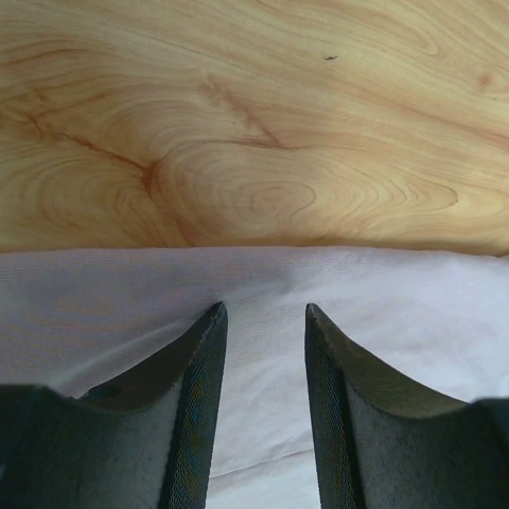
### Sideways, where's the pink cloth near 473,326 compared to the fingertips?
12.5 centimeters right

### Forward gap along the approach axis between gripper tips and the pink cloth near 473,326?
4.8 centimeters

